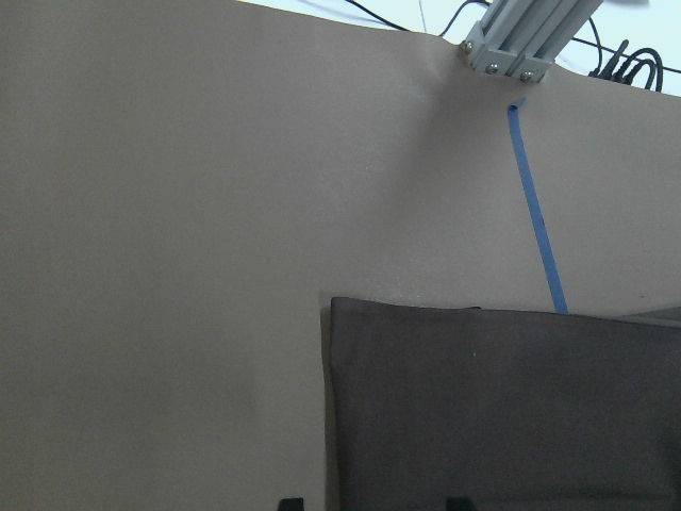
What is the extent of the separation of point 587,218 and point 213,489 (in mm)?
313

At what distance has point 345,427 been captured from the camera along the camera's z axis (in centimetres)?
25.2

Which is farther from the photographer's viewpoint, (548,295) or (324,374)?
(548,295)

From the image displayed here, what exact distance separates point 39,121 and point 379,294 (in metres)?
0.215

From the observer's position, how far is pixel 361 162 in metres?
0.330

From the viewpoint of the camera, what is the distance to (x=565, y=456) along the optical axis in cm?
28.0

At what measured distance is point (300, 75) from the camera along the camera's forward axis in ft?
1.141

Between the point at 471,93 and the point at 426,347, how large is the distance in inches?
8.58

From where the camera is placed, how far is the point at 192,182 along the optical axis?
0.288 metres

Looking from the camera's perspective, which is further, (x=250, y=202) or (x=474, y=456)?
(x=250, y=202)

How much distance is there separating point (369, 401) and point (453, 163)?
0.183 meters

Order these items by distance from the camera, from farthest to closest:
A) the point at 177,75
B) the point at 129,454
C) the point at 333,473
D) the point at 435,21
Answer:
1. the point at 435,21
2. the point at 177,75
3. the point at 333,473
4. the point at 129,454

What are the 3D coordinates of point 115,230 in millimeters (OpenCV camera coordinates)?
(-120, -15, 263)

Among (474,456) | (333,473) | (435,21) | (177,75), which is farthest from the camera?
(435,21)

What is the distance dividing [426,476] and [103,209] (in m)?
0.220

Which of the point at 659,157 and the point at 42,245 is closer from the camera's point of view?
the point at 42,245

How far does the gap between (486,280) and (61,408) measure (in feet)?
0.806

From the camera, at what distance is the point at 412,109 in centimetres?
36.6

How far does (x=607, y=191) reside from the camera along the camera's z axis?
39.0 cm

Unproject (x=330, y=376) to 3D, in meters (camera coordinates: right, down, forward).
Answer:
(-0.006, 0.063, 0.263)

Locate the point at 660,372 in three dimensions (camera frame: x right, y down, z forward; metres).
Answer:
(0.211, 0.075, 0.326)

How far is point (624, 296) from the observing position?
1.140ft

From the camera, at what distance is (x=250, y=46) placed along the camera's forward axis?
34.6 cm
